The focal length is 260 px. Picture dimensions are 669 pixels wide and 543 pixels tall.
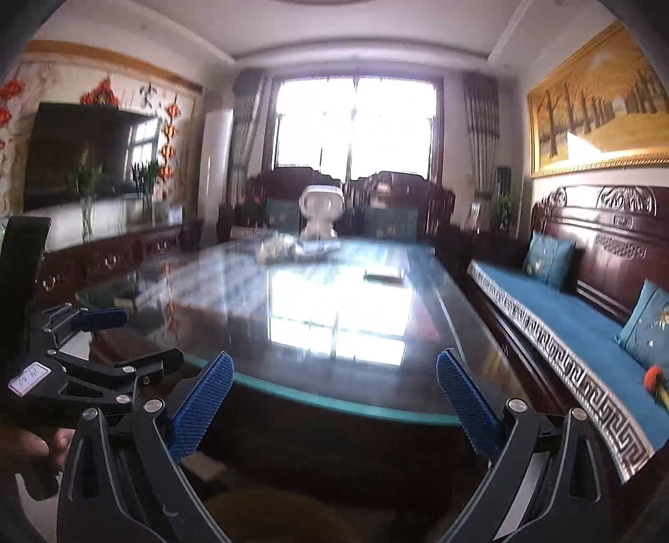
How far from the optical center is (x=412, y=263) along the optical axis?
1.01 meters

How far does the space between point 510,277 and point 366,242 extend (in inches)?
36.19

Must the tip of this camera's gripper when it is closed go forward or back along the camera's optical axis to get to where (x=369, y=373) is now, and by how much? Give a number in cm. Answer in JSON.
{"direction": "forward", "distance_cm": 20.3}

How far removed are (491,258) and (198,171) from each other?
121.90 inches

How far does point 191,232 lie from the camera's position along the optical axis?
79.72 inches

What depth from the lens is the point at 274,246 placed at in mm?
884

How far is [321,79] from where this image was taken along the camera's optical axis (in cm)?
231.5

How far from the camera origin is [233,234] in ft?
7.26

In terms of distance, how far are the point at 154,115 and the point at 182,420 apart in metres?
2.89

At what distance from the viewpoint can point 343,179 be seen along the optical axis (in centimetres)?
257.6

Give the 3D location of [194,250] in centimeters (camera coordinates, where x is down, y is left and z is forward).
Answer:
(-27.1, 125.8, 208.0)

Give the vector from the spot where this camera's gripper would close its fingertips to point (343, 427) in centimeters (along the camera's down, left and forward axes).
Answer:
(14.2, -1.1, 14.7)

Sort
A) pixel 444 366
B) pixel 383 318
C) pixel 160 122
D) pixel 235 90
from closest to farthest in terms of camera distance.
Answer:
pixel 444 366 < pixel 383 318 < pixel 160 122 < pixel 235 90

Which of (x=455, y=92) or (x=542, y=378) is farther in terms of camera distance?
(x=455, y=92)

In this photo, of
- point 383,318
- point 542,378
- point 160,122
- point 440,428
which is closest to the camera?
point 440,428

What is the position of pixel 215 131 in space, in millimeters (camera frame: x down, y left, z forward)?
(-1631, 1294, 2262)

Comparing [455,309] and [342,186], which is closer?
[455,309]

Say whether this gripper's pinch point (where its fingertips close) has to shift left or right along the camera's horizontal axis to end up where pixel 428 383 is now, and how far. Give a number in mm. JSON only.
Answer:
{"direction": "right", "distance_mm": 127}

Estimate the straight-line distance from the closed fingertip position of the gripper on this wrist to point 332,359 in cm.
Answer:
24.3

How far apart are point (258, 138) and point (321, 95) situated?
2.942 ft

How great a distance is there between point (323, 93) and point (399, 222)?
1756mm

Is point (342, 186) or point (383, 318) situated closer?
point (383, 318)

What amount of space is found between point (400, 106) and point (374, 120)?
343 millimetres

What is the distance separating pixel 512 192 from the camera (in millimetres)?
1813

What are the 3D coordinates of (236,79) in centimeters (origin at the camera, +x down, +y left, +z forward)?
(-247.8, 119.4, 226.9)

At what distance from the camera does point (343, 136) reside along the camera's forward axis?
8.157 ft

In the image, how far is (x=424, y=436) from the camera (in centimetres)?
24.8
